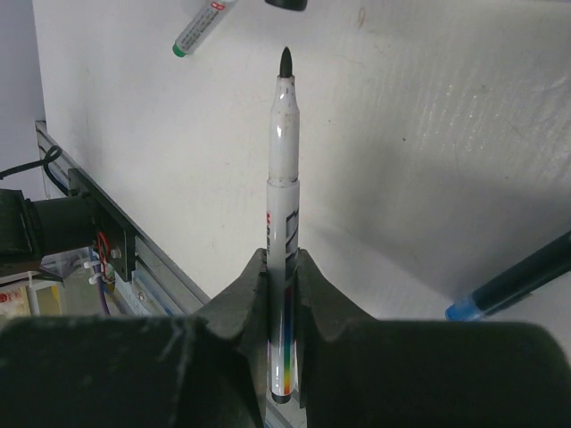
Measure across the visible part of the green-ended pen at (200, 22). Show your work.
Real span ~ 1.1 cm
Opposite edges: (194, 17), (210, 31)
Apparent span = sqrt((210 - 194)**2 + (31 - 17)**2) = 21 px
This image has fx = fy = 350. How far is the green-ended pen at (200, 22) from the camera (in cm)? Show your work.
Depth = focal length * real span / apparent span = 350 * 1.1 / 21 = 18.3 cm
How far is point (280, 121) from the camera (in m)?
0.09
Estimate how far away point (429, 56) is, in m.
0.12
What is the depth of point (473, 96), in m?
0.11
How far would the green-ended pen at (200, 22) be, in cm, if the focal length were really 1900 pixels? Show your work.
Depth = focal length * real span / apparent span = 1900 * 1.1 / 21 = 99.5 cm
